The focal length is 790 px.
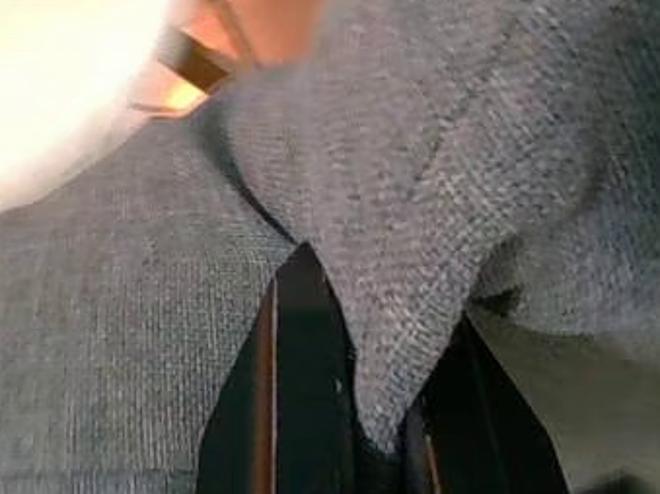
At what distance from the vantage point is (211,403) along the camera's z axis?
102 millimetres

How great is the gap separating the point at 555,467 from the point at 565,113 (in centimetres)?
3.2

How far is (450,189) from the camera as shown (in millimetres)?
70

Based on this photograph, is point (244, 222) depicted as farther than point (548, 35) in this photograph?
Yes

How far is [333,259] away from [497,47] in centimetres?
2.8

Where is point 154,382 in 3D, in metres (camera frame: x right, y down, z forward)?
(-0.023, 0.018, 0.104)

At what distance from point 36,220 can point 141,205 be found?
26 millimetres

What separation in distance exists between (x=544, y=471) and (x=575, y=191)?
0.083 feet

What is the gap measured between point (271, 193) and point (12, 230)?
0.184ft

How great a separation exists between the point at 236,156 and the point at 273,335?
45 mm

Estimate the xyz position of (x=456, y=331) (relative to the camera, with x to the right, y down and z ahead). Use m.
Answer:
(0.013, 0.008, 0.082)

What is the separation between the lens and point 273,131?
110mm

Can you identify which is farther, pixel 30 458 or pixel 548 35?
pixel 30 458

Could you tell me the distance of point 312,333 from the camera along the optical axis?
80 mm

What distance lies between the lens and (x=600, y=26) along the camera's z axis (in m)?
0.063

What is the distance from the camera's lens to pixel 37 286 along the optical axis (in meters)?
0.118

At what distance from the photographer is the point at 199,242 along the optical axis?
0.114m

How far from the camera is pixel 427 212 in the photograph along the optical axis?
0.235 ft

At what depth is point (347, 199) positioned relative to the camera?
80 millimetres

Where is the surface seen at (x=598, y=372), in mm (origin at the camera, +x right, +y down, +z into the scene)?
(37, 17, 113)
